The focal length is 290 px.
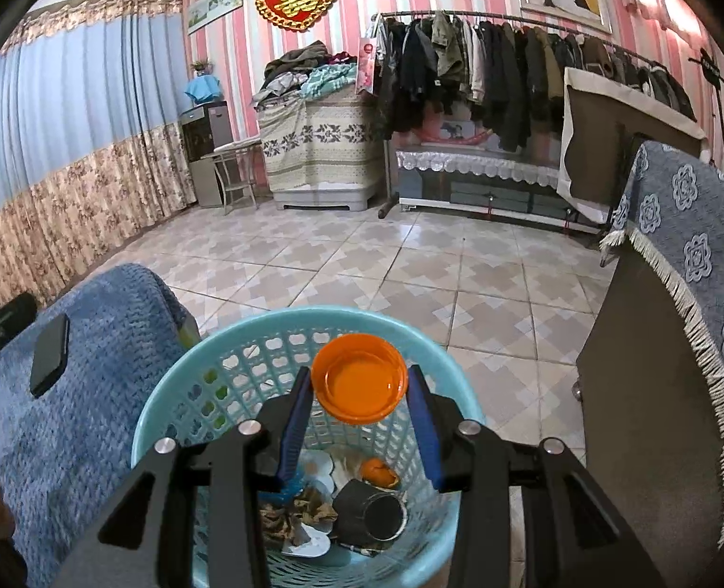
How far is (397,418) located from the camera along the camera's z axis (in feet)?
0.918

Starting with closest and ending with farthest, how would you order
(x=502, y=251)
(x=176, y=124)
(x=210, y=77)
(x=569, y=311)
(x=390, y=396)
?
(x=390, y=396)
(x=569, y=311)
(x=502, y=251)
(x=210, y=77)
(x=176, y=124)

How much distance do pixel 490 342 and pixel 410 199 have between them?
1.208m

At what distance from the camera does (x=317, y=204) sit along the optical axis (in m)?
1.940

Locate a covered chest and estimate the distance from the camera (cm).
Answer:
(319, 142), 166.2 cm

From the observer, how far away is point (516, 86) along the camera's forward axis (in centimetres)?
104.7

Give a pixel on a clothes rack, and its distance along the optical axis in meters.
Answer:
(499, 66), 1.027 meters

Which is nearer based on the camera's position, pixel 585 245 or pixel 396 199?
pixel 585 245

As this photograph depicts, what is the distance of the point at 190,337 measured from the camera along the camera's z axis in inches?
18.63

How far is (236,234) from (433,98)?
1500 millimetres

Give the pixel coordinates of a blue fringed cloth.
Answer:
(679,251)

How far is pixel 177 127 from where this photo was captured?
2087 mm

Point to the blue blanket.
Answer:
[73,436]

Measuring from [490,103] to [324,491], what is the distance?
65.52 inches

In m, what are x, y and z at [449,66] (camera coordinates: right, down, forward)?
(0.464, -1.196, 1.134)

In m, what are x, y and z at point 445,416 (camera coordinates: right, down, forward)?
(0.026, 0.037, 0.081)

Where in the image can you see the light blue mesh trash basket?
(177, 412)

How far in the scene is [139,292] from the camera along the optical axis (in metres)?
0.349

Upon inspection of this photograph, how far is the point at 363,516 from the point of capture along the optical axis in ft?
0.745

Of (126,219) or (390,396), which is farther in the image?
(126,219)

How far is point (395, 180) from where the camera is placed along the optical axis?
6.293ft

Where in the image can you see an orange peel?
(379, 474)

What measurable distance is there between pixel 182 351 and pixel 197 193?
9.040 ft
